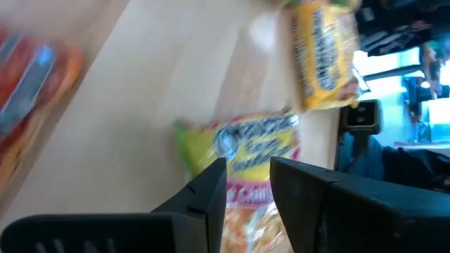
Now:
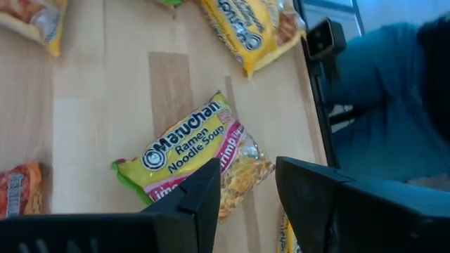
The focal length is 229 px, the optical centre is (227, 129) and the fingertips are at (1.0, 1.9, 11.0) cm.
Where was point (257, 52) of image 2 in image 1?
[326, 93]
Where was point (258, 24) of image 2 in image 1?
[335, 71]
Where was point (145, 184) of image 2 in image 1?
[204, 163]
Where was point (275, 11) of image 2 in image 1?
[350, 70]
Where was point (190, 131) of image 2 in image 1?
[263, 134]
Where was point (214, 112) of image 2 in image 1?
[288, 127]
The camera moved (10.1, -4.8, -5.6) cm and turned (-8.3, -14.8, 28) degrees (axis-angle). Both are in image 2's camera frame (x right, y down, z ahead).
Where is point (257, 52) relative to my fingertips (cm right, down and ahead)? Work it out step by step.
Same point in image 1: (326, 93)
Lens distortion: small
Corrected for the turn = (326, 93) rotated by (8.3, 14.8, -28) degrees = (367, -18)
Disparity in x = 367 - 257 = 110 px
Pixels from centre = 367 - 227 = 140 px
Depth = (focal length * move right - pixels from centre * move ahead) / disparity = (229 * 10.1 - 140 * (-5.6)) / 110 = (2312.9 - (-784)) / 110 = 3096.9 / 110 = 28.2 cm
Right of the camera = (x - centre x) * depth / focal length = (257 - 227) * 28.2 / 229 = 3.7 cm
Down from the camera = (y - centre y) * depth / focal length = (52 - 129) * 28.2 / 229 = -9.5 cm
Offset = (right, down, depth) - fingertips = (3.7, -9.5, 28.2) - (1.0, 1.9, 11.0) = (2.7, -11.4, 17.2) cm
If I closed now, would that point be between the fingertips? no
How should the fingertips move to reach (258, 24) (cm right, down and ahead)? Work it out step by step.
Same point in image 1: (335, 71)
Lens distortion: small
Corrected for the turn = (335, 71) rotated by (8.3, 14.8, -28) degrees = (366, -50)
Disparity in x = 366 - 258 = 108 px
Pixels from centre = 366 - 227 = 139 px
Depth = (focal length * move right - pixels from centre * move ahead) / disparity = (229 * 10.1 - 139 * (-5.6)) / 108 = (2312.9 - (-778.4)) / 108 = 3091.3 / 108 = 28.6 cm
Right of the camera = (x - centre x) * depth / focal length = (258 - 227) * 28.6 / 229 = 3.9 cm
Down from the camera = (y - centre y) * depth / focal length = (24 - 129) * 28.6 / 229 = -13.1 cm
Offset = (right, down, depth) - fingertips = (3.9, -13.1, 28.6) - (1.0, 1.9, 11.0) = (2.9, -15.0, 17.6) cm
If I closed now, would that point be between the fingertips? no
